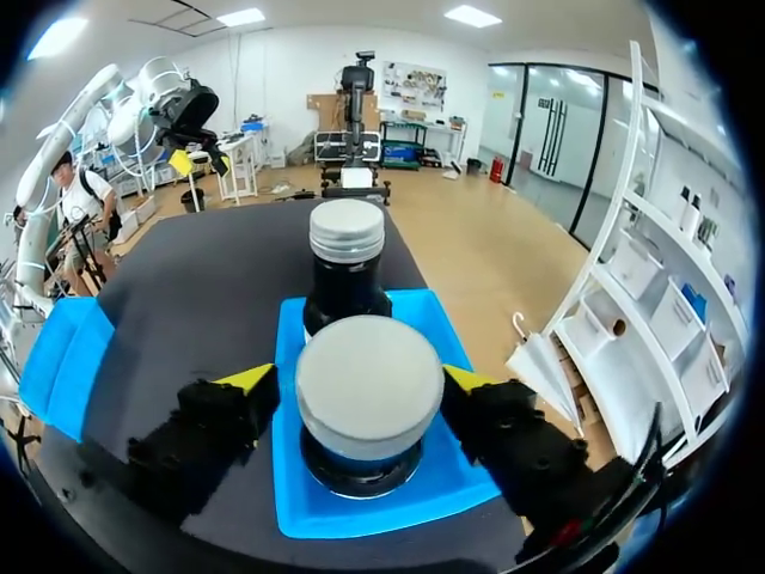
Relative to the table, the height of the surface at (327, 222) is 20.1cm.
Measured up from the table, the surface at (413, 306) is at 5.5cm.
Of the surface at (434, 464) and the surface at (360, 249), the surface at (360, 249) is higher.
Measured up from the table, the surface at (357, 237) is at 19.6cm.
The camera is 25.9cm above the table.
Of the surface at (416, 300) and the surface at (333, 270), the surface at (416, 300) is lower.
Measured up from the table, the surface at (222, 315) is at 0.0cm.
